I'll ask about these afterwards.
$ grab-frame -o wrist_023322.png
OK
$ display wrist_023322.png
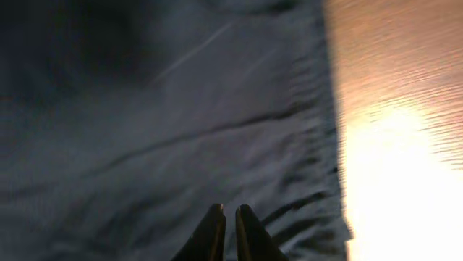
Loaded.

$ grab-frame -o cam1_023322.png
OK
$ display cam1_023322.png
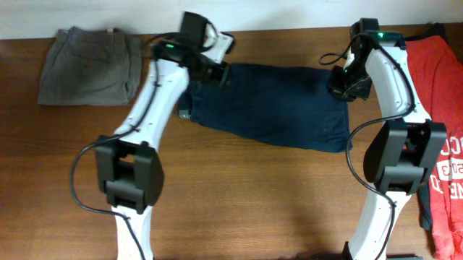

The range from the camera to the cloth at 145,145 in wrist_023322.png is 20.0 cm.
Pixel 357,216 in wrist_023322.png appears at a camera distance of 20.2 cm.
